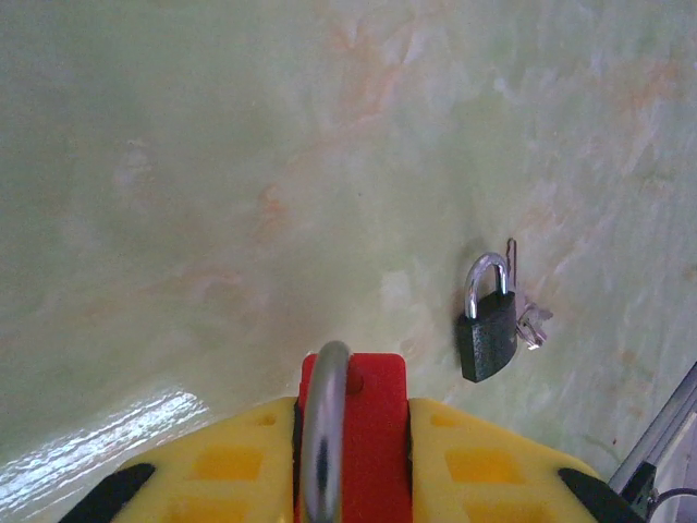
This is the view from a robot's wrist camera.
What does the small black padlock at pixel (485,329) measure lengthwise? A ruler laid along the small black padlock at pixel (485,329) would read about 5.1 cm.
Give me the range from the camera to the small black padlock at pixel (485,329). The small black padlock at pixel (485,329) lies at roughly 16.9 cm from the camera.
